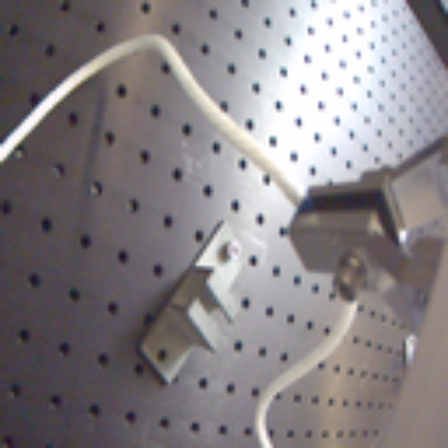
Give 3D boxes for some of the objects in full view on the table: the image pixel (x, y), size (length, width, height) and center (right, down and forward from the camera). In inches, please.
- metal bracket: [183, 323]; [3.5, 1.2, 1.1]; [-0.5, 1.5, 9.3] in

